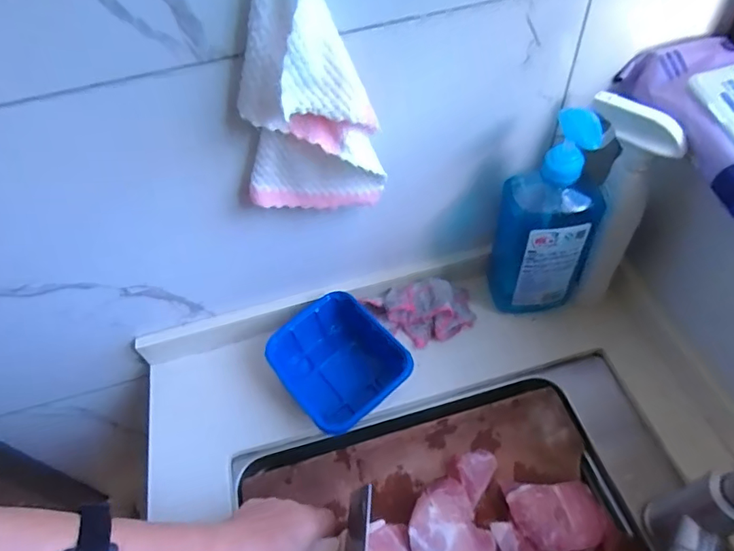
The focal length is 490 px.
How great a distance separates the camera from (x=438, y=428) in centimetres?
55.6

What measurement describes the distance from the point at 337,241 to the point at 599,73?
12.53 inches

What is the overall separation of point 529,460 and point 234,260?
390 millimetres

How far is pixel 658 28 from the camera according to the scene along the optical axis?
458mm

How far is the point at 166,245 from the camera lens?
0.510 meters

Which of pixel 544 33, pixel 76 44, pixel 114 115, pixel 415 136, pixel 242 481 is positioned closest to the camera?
pixel 76 44

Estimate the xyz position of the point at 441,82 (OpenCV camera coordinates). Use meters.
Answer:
(0.068, -0.175, 0.444)

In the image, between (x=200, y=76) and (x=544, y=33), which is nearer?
(x=200, y=76)

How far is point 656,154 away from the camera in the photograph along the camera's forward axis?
1.461ft

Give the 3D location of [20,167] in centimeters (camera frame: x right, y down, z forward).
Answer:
(-29.0, -9.0, 40.8)

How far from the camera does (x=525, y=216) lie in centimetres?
50.9

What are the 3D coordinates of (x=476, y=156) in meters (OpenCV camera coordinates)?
(0.118, -0.128, 0.523)

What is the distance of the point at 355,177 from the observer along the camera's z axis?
1.513 feet

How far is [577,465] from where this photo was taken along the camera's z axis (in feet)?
1.701

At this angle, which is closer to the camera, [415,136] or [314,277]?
[415,136]

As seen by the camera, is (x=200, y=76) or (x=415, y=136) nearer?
(x=200, y=76)

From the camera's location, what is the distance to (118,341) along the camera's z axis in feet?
1.932

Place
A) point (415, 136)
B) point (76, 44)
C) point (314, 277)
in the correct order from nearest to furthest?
point (76, 44) → point (415, 136) → point (314, 277)

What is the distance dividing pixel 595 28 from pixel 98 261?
52.8 cm

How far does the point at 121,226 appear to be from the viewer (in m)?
0.480

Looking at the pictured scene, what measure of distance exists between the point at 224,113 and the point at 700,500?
0.506 m

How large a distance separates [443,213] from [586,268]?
0.583 feet

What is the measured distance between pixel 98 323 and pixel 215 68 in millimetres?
340
